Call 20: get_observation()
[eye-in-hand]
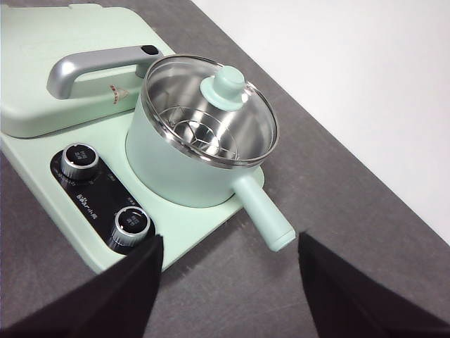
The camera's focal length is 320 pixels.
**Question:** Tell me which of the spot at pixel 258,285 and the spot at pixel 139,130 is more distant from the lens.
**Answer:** spot at pixel 258,285

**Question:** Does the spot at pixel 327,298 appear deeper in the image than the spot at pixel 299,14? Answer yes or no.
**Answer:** No

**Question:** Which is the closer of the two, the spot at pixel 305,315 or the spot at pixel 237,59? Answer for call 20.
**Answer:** spot at pixel 305,315

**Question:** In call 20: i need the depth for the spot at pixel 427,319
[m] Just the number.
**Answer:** 0.069

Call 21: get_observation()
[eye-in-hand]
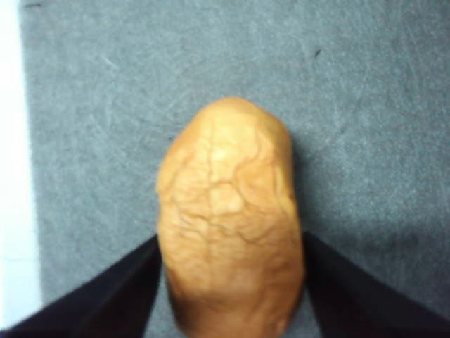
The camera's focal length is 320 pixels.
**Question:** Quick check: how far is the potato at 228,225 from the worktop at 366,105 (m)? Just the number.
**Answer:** 0.095

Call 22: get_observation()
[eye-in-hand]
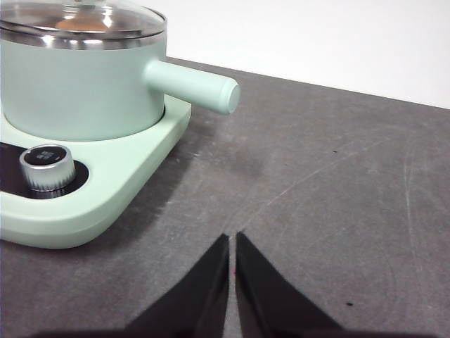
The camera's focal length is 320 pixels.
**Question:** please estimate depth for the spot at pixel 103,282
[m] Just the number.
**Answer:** 0.233

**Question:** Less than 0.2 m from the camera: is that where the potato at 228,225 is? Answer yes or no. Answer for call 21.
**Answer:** Yes

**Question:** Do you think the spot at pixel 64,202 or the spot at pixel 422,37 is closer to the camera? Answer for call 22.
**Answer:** spot at pixel 64,202

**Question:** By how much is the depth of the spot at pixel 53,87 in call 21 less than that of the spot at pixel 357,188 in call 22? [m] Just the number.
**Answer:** 0.222

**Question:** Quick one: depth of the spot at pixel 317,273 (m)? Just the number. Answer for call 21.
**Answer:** 0.101

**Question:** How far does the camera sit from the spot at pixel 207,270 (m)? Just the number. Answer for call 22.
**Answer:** 0.091

